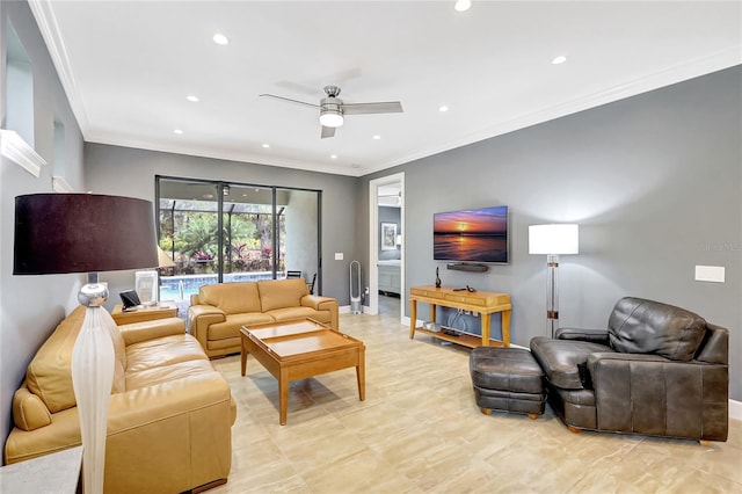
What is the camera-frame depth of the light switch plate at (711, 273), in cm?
272.7
